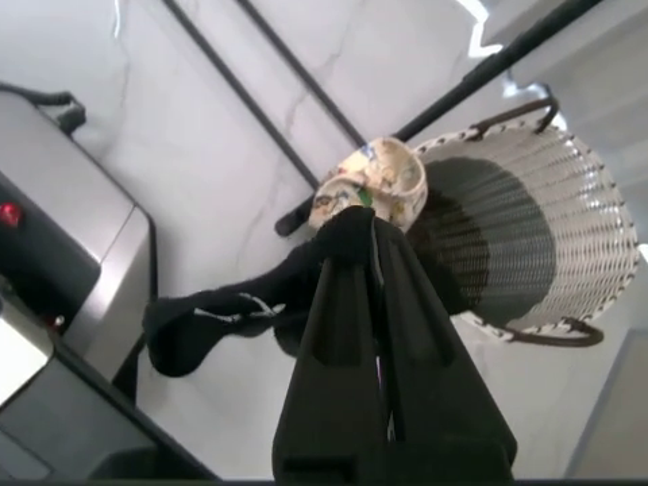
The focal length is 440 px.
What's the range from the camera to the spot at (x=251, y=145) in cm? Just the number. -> 96.1
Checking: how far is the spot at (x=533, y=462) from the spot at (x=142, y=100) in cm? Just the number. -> 128.4
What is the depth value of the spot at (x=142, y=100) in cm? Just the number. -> 88.8
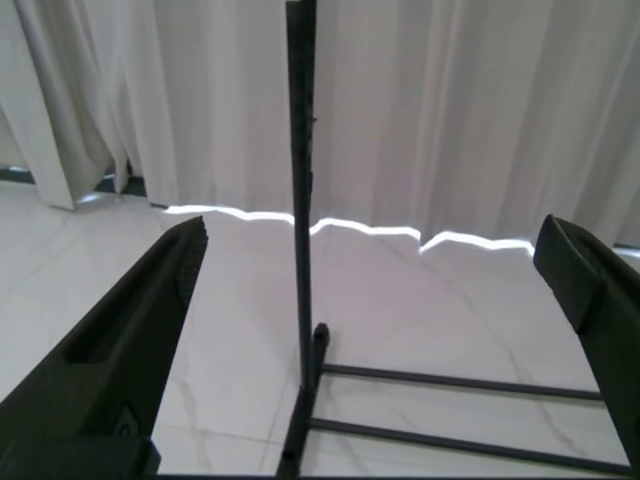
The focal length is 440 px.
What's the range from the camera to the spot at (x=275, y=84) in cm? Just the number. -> 127.8
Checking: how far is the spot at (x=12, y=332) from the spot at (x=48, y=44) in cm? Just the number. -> 83.9
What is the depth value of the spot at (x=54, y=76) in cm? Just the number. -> 134.9
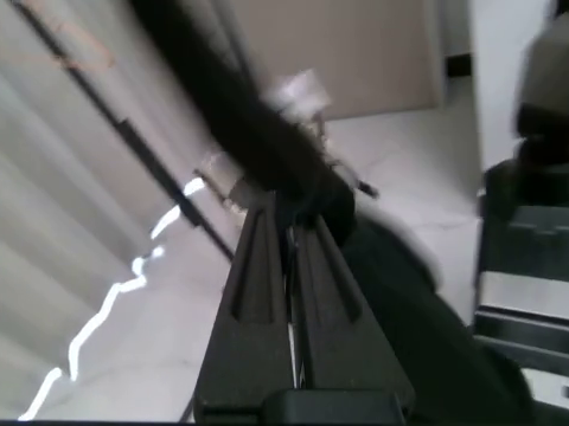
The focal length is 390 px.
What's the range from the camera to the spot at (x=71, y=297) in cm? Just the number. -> 135.3
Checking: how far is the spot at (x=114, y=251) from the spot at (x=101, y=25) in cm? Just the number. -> 85.6
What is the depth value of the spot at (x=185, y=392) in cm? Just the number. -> 112.9
